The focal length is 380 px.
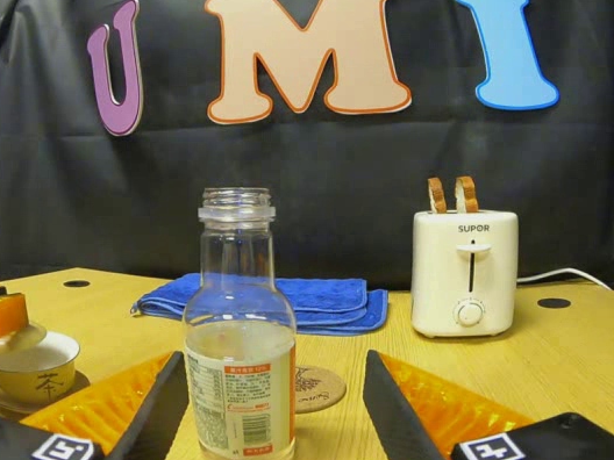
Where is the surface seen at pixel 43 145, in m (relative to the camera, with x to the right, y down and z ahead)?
(-0.694, -0.239, 0.774)

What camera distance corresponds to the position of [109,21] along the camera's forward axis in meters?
0.706

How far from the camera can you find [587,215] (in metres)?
0.528

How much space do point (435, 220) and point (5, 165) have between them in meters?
1.036

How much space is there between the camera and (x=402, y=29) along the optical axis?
0.559m

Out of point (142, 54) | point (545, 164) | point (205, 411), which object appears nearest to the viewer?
point (205, 411)

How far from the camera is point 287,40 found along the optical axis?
0.611m

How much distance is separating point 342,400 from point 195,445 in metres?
0.132

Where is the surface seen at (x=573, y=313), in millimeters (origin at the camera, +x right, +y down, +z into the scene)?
(380, 143, 415)

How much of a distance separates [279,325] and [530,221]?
22.01 inches

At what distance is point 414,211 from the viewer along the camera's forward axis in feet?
2.004

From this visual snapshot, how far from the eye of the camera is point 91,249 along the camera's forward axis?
2.582ft

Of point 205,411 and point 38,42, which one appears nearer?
point 205,411

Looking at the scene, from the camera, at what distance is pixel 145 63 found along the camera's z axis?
2.265 feet

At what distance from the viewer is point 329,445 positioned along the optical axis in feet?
0.726

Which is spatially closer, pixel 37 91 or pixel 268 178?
pixel 268 178

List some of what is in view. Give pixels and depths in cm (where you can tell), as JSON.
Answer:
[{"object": "white toaster", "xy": [464, 272], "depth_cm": 38.1}, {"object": "uncapped clear water bottle", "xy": [240, 352]}, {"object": "pale teacup", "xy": [35, 369], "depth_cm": 19.1}, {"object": "round coaster", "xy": [325, 388], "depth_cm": 30.6}]

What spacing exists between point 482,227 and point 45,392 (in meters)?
0.437
